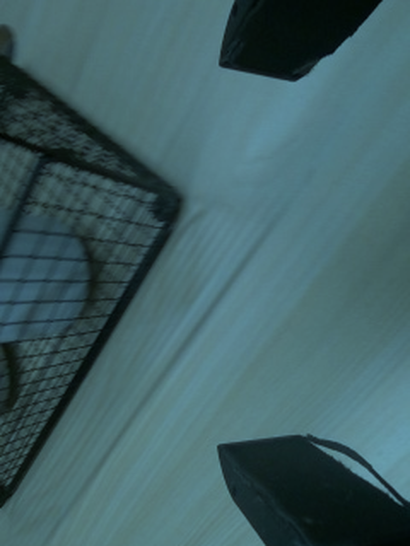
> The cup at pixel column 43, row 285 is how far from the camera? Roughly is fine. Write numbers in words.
Nine inches.
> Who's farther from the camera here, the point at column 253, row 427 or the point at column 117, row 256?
The point at column 117, row 256.
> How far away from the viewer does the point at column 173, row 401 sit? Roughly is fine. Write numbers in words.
Nine inches.
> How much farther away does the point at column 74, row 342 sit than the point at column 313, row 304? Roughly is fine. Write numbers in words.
Three inches.
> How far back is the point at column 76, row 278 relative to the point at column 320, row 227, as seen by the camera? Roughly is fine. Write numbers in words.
Two inches.
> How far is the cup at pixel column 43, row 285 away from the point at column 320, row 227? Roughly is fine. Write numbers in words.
Six inches.
